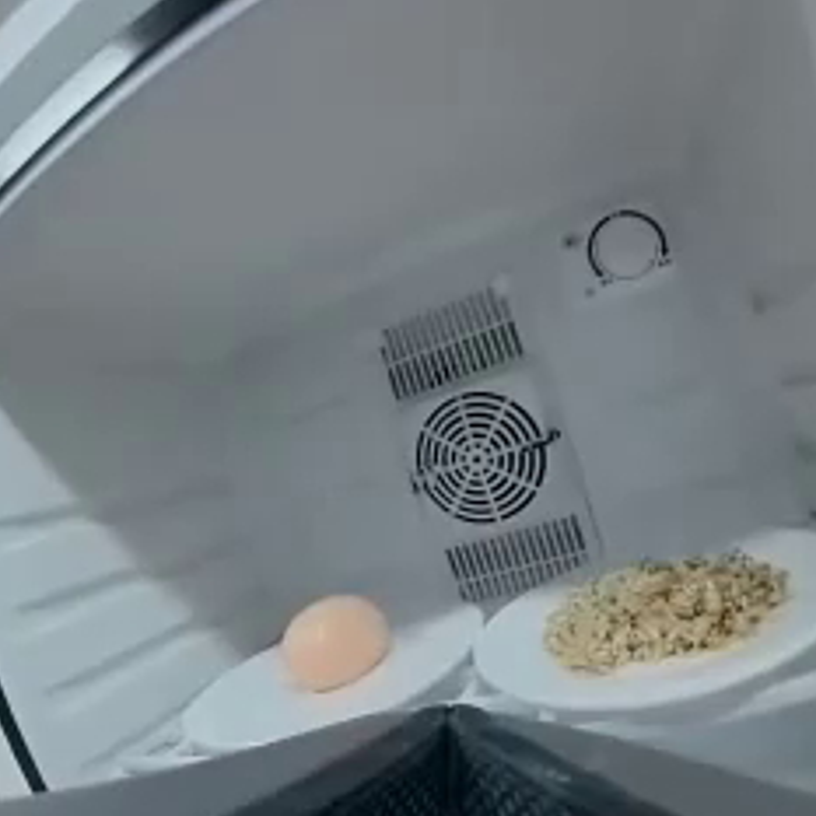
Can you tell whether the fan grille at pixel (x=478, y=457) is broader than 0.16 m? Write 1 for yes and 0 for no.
0
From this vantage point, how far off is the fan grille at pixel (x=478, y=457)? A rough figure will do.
The distance between the lens and the fan grille at pixel (x=478, y=457) is 0.33 m.
